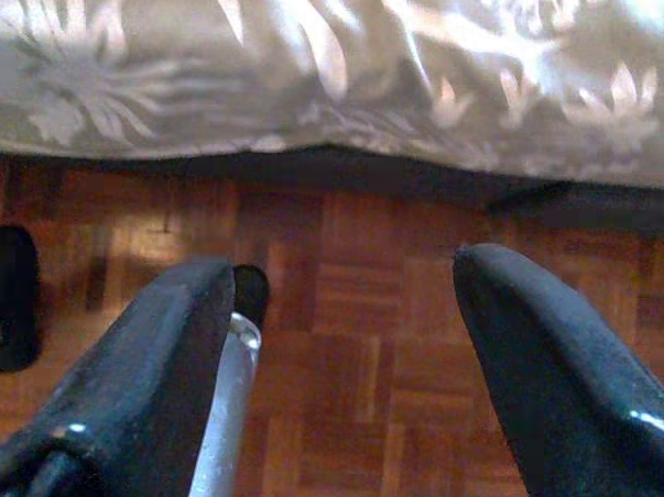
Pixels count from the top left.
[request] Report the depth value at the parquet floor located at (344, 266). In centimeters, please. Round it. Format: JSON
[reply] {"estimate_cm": 67}
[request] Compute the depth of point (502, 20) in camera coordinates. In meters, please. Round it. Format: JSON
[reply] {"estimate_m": 0.25}
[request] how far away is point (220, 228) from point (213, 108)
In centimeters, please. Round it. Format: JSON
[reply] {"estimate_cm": 36}
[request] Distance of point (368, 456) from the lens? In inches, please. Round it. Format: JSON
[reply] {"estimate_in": 27}
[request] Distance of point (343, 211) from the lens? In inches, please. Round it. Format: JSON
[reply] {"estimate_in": 26}
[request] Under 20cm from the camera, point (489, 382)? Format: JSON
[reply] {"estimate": true}
